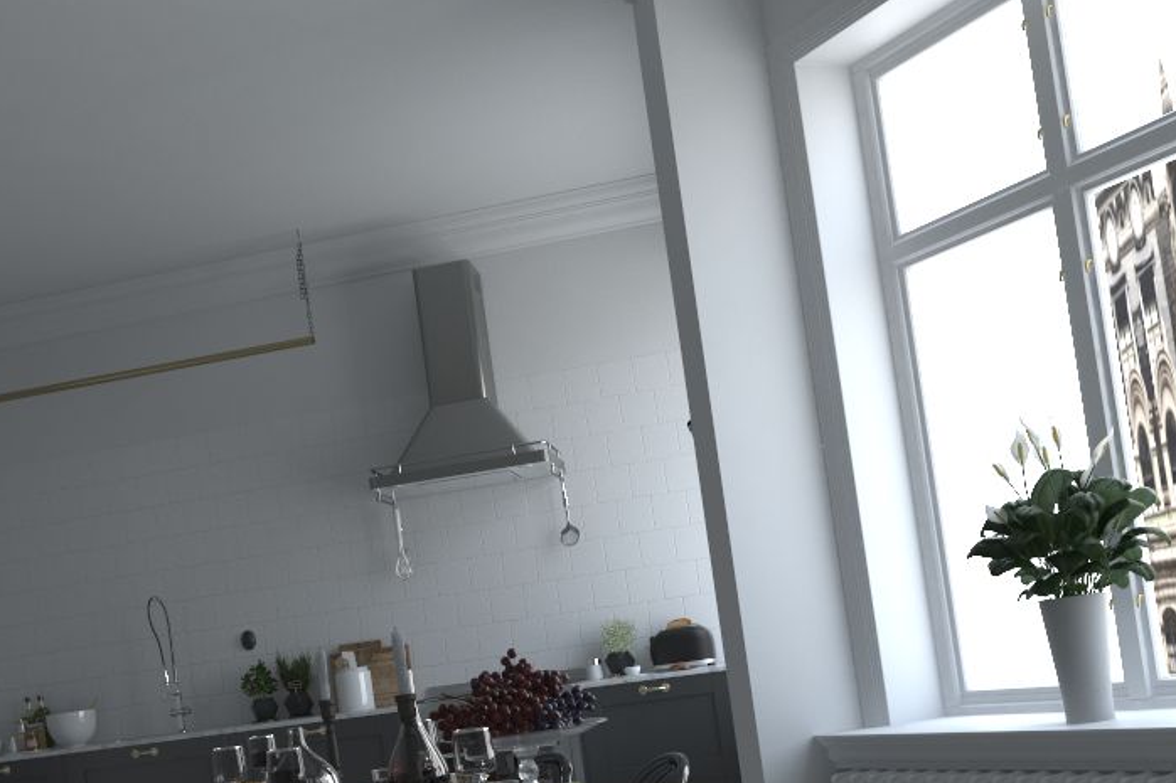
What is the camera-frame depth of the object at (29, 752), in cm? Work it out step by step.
Edges: (5, 752), (65, 754)
Physical size across the line of sight: about 30.8 cm
Size in the image = sqrt((65 - 5)^2 + (754 - 752)^2) = 60 px
Focal length: about 1490 px
Depth = focal length * physical size / size in the image = 1490 * 30.8 / 60 = 764.9 cm
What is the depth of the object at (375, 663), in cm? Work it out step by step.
Edges: (331, 667), (394, 667)
Physical size across the line of sight: about 31.3 cm
Size in the image = 394 - 331 = 63 px
Depth = focal length * physical size / size in the image = 1490 * 31.3 / 63 = 740.3 cm
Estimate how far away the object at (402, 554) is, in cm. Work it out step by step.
Edges: (394, 499), (407, 579)
Physical size across the line of sight: about 39.7 cm
Size in the image = sqrt((407 - 394)^2 + (579 - 499)^2) = 81 px
Depth = focal length * physical size / size in the image = 1490 * 39.7 / 81 = 730.3 cm
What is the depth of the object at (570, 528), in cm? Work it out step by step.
Edges: (562, 477), (562, 544)
Physical size across the line of sight: about 31.9 cm
Size in the image = 544 - 477 = 67 px
Depth = focal length * physical size / size in the image = 1490 * 31.9 / 67 = 709.4 cm
